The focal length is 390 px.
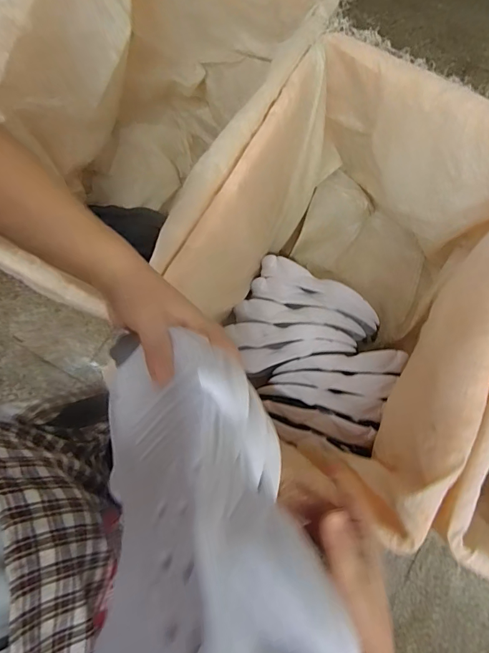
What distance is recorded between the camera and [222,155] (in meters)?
0.586

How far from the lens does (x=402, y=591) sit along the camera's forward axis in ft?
3.823

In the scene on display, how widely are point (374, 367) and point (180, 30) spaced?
0.845 metres

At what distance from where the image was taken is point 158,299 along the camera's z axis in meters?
0.344

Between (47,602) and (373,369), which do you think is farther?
(373,369)

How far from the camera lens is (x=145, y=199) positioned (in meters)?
0.974

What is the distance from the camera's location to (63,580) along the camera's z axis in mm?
215

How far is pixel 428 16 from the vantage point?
1536mm

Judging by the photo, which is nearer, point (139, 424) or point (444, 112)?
point (139, 424)

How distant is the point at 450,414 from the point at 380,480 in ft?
0.512

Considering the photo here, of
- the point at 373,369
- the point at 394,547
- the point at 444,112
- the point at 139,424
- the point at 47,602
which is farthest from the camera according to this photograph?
the point at 373,369

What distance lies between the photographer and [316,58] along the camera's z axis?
0.608m

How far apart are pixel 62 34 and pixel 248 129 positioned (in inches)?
16.22

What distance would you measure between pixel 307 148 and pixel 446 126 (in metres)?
0.240

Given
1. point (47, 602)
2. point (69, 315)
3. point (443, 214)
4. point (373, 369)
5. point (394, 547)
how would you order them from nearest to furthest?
point (47, 602)
point (394, 547)
point (443, 214)
point (373, 369)
point (69, 315)

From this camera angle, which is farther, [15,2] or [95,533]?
[15,2]

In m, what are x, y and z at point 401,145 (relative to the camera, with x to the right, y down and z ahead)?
(0.296, -0.335, 0.673)

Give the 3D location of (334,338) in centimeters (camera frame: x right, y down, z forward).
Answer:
(20.1, 2.5, 81.3)

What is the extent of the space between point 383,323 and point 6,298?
1299mm

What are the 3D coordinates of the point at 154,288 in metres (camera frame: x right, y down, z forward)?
(-0.069, -0.033, 0.347)

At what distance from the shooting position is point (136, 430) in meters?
0.309

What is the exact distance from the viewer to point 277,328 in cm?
83.2

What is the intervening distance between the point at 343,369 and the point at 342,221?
0.362m
